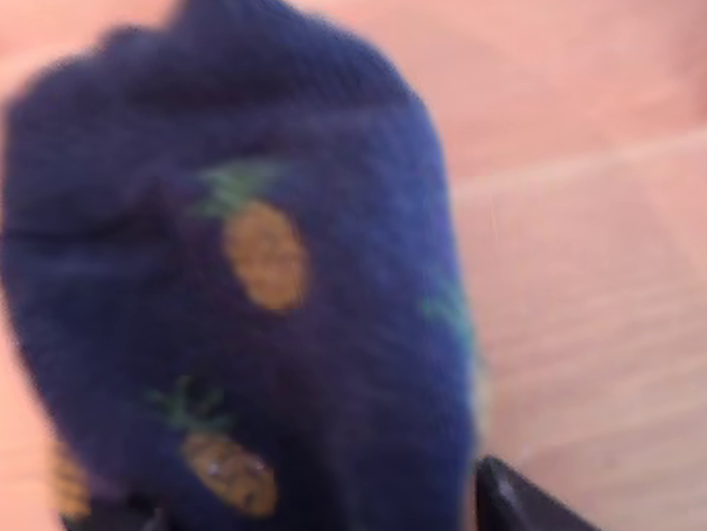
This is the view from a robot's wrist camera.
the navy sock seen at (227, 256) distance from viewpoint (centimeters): 12.3
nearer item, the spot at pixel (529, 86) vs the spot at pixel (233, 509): spot at pixel (233, 509)
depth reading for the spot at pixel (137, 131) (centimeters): 13.3
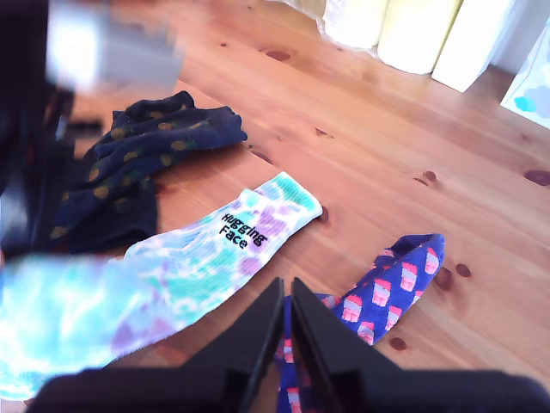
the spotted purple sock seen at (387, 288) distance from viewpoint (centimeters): 32.4
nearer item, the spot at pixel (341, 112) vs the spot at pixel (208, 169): spot at pixel (208, 169)
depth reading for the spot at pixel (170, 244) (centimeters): 36.6
